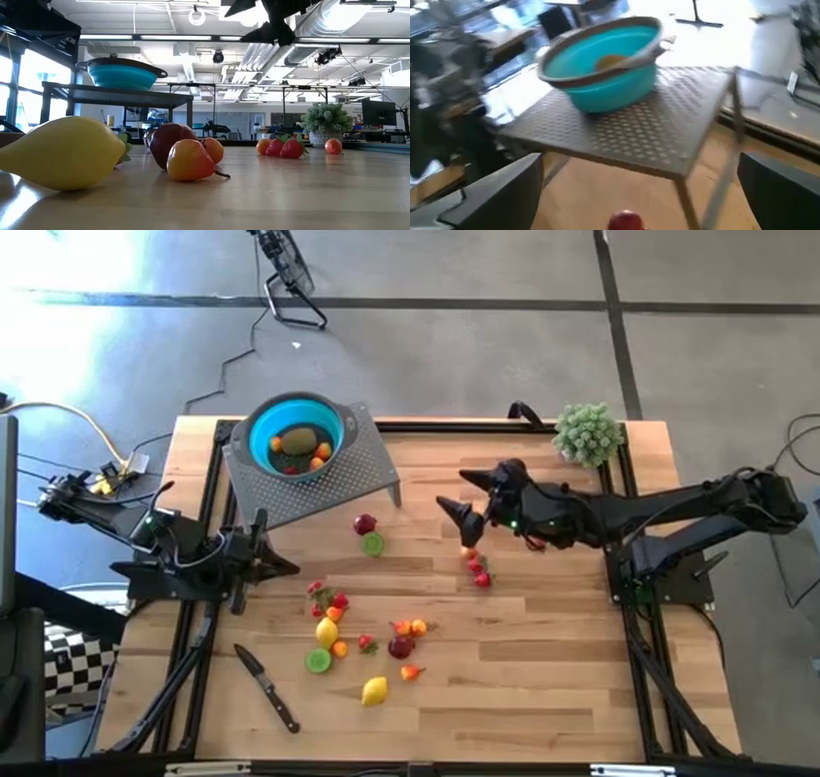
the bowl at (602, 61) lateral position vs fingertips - Left 4 cm.
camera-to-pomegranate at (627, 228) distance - 36 cm.
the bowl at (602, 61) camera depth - 44 cm.
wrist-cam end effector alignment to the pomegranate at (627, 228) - Left 0 cm, down 21 cm.
